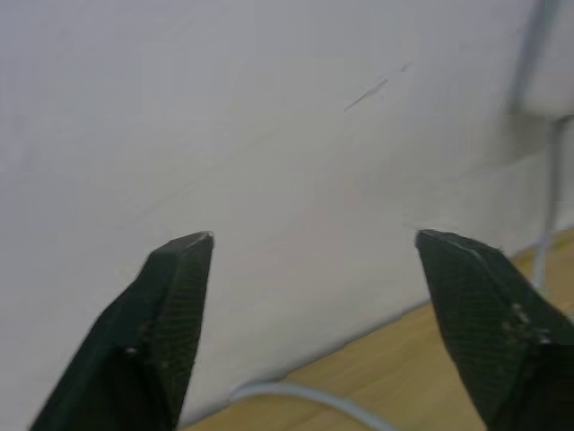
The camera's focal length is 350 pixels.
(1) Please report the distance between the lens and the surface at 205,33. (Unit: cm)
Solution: About 13.3 centimeters.
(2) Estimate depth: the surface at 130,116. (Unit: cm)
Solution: I'd say 13.6 centimeters.
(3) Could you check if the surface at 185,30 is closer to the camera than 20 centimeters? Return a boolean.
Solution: True
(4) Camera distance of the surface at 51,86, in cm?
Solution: Its depth is about 12.0 centimeters.
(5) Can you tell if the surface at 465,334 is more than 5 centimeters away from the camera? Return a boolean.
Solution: True
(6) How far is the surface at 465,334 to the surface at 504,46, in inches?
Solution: Around 7.6 inches, point to point.
